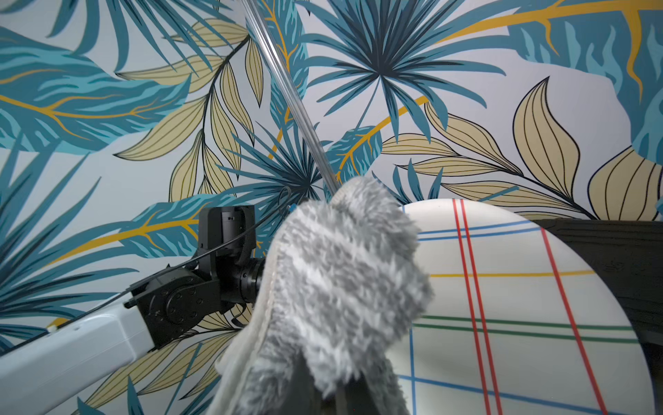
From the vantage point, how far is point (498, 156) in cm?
49.7

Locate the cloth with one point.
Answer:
[341, 287]

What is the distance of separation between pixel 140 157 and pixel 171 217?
0.133 m

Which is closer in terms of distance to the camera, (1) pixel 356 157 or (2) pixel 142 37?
(2) pixel 142 37

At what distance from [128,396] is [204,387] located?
155mm

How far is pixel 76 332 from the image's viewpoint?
207mm

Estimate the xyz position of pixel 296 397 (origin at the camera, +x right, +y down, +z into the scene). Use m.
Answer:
(-0.008, 0.047, 0.061)

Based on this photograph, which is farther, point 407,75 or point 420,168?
point 420,168

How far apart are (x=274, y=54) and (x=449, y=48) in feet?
1.569

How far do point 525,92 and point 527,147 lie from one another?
10.0 centimetres

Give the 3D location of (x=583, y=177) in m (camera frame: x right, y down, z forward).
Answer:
(0.476, -0.046, 0.428)

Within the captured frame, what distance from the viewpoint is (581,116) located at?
1.283 ft

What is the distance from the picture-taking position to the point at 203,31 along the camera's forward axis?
580 millimetres

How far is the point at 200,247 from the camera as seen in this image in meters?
0.308

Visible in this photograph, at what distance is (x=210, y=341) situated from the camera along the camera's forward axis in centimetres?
58.8

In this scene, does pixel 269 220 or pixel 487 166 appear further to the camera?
pixel 269 220

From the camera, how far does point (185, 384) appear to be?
55.0 centimetres

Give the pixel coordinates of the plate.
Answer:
[520, 305]

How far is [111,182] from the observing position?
0.464 m
